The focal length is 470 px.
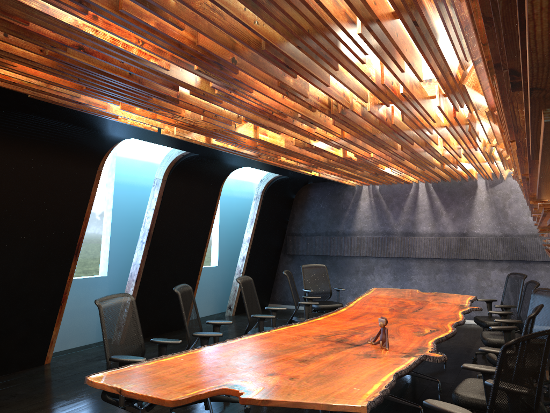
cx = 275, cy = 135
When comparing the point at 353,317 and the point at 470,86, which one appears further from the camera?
the point at 353,317

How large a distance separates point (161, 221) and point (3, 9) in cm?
587

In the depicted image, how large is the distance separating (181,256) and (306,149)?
3.59m

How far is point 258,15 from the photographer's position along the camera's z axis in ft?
8.43

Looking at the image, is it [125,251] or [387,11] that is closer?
[387,11]

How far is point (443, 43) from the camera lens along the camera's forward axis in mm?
2983

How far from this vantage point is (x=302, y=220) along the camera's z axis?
11.9m

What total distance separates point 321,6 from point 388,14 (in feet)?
1.82

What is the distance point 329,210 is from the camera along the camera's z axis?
11.6 metres

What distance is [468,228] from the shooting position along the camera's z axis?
1004cm

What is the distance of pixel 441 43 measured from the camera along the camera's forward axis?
2951 millimetres

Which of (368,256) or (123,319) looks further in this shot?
(368,256)

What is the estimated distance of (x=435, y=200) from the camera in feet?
34.3

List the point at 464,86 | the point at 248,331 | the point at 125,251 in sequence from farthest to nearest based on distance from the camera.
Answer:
1. the point at 125,251
2. the point at 248,331
3. the point at 464,86

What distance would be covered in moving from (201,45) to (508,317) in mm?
5989

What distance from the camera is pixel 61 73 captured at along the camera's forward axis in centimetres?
352

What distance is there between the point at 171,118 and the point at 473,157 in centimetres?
497

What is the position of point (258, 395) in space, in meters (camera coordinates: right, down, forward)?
(-0.10, 1.53, 2.78)

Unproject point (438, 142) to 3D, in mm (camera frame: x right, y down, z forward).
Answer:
(2142, 92, 6190)

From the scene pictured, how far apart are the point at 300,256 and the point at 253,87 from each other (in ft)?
28.4

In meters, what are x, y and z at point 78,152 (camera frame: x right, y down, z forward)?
(-2.62, 0.22, 6.26)

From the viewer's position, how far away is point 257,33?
2816mm

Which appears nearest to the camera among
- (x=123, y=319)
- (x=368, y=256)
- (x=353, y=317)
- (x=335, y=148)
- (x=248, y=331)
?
(x=123, y=319)
